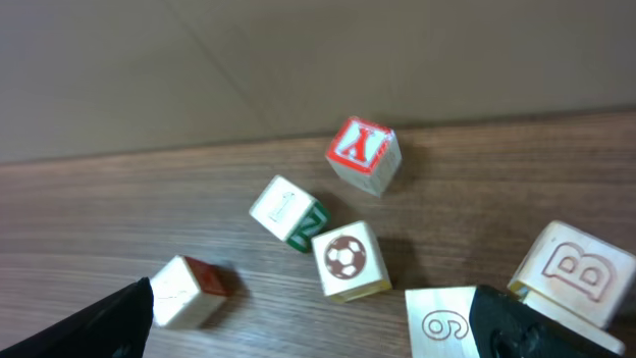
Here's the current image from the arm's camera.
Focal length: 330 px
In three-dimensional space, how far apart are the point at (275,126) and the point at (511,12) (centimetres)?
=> It comes to 15.5 cm.
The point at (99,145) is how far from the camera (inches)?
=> It's 12.1 in away.
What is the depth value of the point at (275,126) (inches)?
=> The point at (275,126) sits about 9.5 in away.
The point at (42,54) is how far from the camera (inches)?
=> That's 7.9 in.
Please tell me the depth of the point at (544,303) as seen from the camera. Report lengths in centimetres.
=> Its depth is about 12.8 cm.
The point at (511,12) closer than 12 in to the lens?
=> yes
